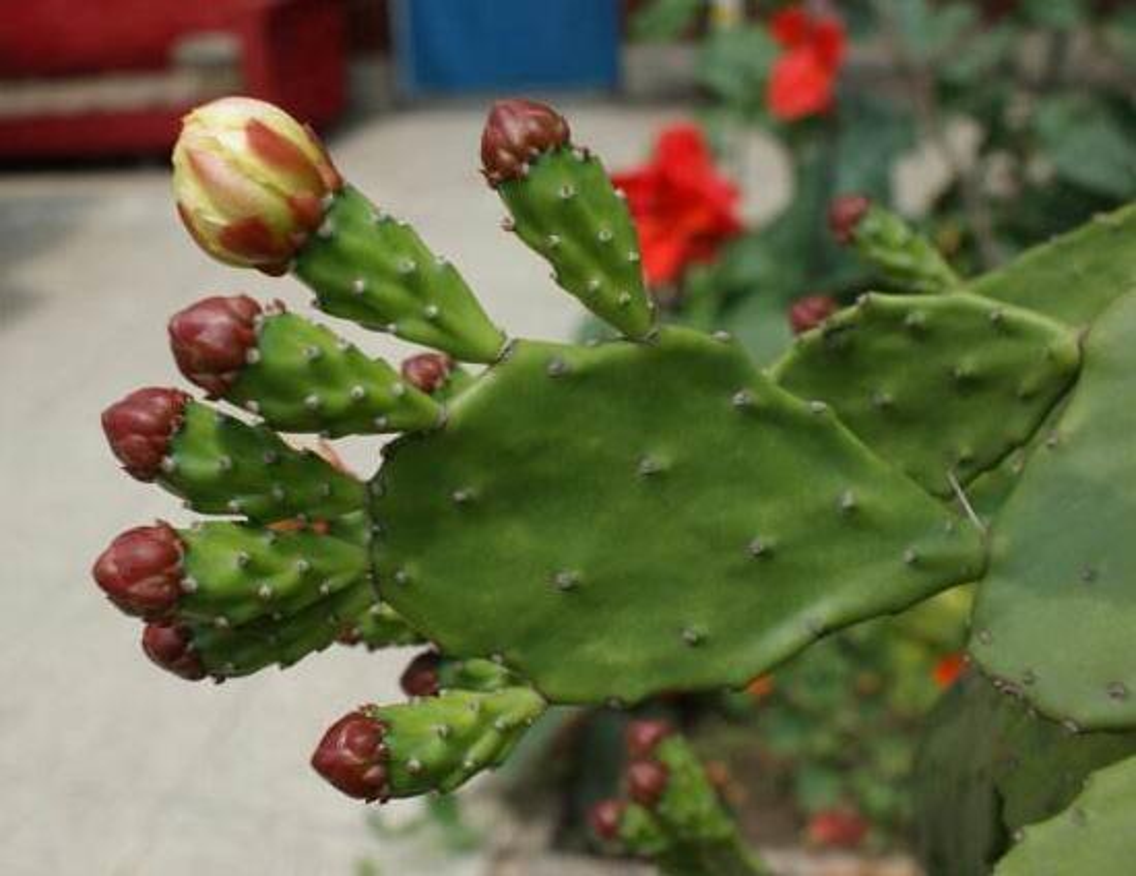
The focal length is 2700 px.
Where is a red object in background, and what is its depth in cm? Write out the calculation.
Pixel: (680, 205)
Endpoints: (676, 279), (682, 124)
Apparent size = sqrt((682 - 676)^2 + (279 - 124)^2) = 155 px
Physical size: about 9.3 cm
Depth = focal length * physical size / apparent size = 2700 * 9.3 / 155 = 162.0 cm
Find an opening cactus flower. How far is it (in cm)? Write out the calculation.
Pixel: (250, 182)
Endpoints: (213, 102), (288, 265)
Apparent size = sqrt((288 - 213)^2 + (265 - 102)^2) = 179 px
Physical size: about 4.1 cm
Depth = focal length * physical size / apparent size = 2700 * 4.1 / 179 = 61.8 cm
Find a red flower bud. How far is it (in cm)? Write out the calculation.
Pixel: (213, 339)
Endpoints: (195, 383), (236, 296)
Apparent size = sqrt((236 - 195)^2 + (383 - 296)^2) = 96 px
Physical size: about 2.2 cm
Depth = focal length * physical size / apparent size = 2700 * 2.2 / 96 = 61.9 cm
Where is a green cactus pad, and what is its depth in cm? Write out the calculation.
Pixel: (649, 523)
Endpoints: (372, 511), (975, 532)
Apparent size = sqrt((975 - 372)^2 + (532 - 511)^2) = 603 px
Physical size: about 16.0 cm
Depth = focal length * physical size / apparent size = 2700 * 16.0 / 603 = 71.6 cm
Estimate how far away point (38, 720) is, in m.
1.943
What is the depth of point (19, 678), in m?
2.006
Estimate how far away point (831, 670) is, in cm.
176.2
